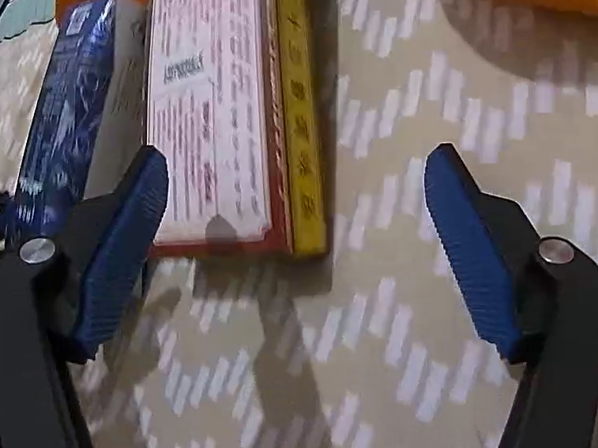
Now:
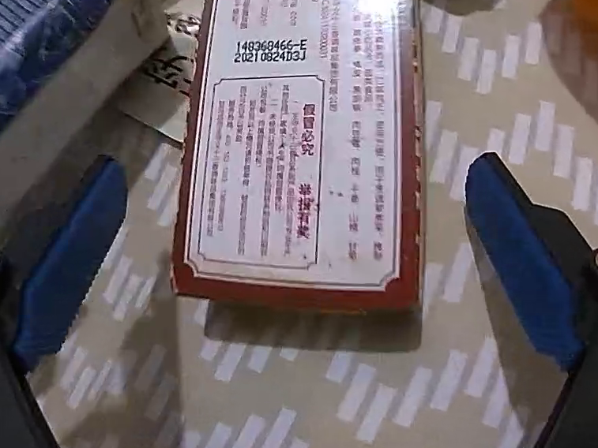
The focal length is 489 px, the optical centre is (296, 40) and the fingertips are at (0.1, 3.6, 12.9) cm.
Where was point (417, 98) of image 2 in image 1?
[275, 79]
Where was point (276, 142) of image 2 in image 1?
[189, 135]
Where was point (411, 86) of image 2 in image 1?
[268, 71]
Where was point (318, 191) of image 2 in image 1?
[215, 166]
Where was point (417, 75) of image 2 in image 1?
[276, 60]
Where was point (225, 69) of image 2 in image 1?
[159, 88]
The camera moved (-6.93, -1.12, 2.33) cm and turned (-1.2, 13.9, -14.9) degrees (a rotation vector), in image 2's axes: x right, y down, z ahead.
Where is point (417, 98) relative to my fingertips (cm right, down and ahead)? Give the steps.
In image 1: (275, 79)
Lens distortion: small
Without the rotation = (275, 79) rotated by (1.2, -13.9, 14.9) degrees = (145, 47)
Disparity in x = 145 − 417 = -272 px
Pixels from centre = 145 − 296 = -151 px
Depth = (focal length × move right − pixels from centre × move ahead) / disparity = (489 × (-6.93) − (-151) × 2.33) / (-272) = (-3388.77 − (-351.83)) / (-272) = -3036.94 / (-272) = 11.2 cm
Right of the camera = (x − centre x) × depth / focal length = (417 − 296) × 11.2 / 489 = 2.8 cm
Down from the camera = (y − centre y) × depth / focal length = (98 − 40) × 11.2 / 489 = 1.3 cm
Offset = (right, down, depth) − fingertips = (2.8, 1.3, 11.2) − (0.1, 3.6, 12.9) = (2.7, -2.3, -1.7) cm
Is that point where the fingertips would close? no
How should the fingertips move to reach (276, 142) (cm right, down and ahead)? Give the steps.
In image 1: (189, 135)
Lens distortion: small
Without the rotation = (189, 135) rotated by (1.2, -13.9, 14.9) degrees = (34, 83)
Disparity in x = 34 − 276 = -242 px
Pixels from centre = 34 − 296 = -262 px
Depth = (focal length × move right − pixels from centre × move ahead) / disparity = (489 × (-6.93) − (-262) × 2.33) / (-242) = (-3388.77 − (-610.46)) / (-242) = -2778.31 / (-242) = 11.5 cm
Right of the camera = (x − centre x) × depth / focal length = (276 − 296) × 11.5 / 489 = -0.5 cm
Down from the camera = (y − centre y) × depth / focal length = (142 − 40) × 11.5 / 489 = 2.4 cm
Offset = (right, down, depth) − fingertips = (-0.5, 2.4, 11.5) − (0.1, 3.6, 12.9) = (-0.6, -1.2, -1.4) cm
Is that point where the fingertips would close? maybe
